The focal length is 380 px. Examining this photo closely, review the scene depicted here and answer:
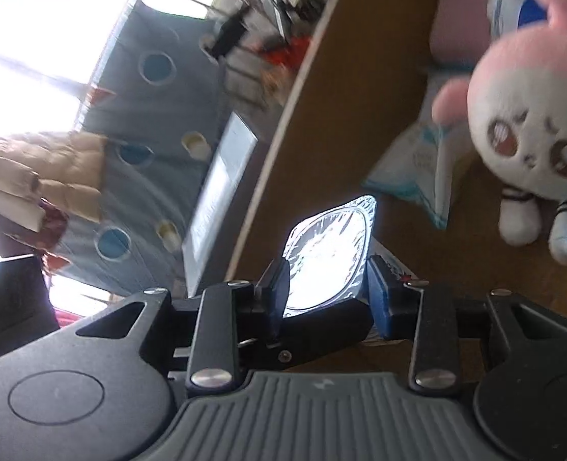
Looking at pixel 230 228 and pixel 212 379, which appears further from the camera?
pixel 230 228

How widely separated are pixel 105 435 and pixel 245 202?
1.103 m

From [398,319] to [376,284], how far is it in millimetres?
18

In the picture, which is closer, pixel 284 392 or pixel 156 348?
pixel 284 392

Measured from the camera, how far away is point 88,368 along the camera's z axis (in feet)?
0.194

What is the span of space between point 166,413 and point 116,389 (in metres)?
0.010

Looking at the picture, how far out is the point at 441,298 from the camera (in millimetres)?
89

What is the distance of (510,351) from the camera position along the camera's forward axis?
62 millimetres

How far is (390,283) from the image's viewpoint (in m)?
0.105

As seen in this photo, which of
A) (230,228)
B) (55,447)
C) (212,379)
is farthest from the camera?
(230,228)

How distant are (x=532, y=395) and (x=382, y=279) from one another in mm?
66

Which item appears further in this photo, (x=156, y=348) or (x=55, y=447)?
(x=156, y=348)

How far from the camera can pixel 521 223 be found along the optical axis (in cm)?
19.3

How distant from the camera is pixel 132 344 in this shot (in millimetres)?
70

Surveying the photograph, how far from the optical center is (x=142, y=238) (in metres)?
2.533

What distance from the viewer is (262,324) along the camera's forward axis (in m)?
0.102

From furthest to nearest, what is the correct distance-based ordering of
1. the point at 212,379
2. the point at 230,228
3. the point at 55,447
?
the point at 230,228 → the point at 212,379 → the point at 55,447

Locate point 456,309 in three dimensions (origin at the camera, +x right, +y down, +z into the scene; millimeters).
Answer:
(43, 21, 87)

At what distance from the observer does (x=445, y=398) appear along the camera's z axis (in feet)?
0.178

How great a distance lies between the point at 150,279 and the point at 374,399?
8.886ft

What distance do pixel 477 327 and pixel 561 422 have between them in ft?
0.152

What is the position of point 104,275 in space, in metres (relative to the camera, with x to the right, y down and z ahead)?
(-1.241, 0.335, 2.436)

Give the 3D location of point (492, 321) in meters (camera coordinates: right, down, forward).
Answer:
(0.048, 0.023, 0.078)
